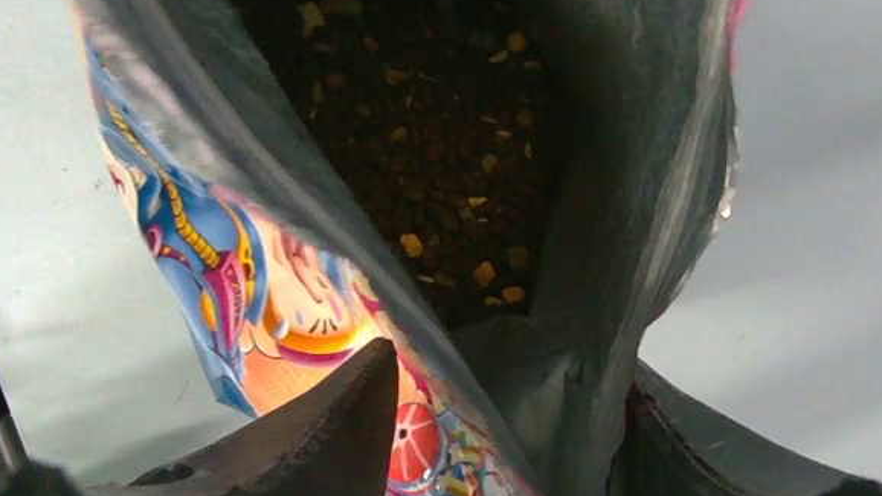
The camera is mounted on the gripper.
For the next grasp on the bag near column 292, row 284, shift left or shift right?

Hmm, left.

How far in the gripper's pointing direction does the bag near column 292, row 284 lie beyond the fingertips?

3.3 cm ahead.

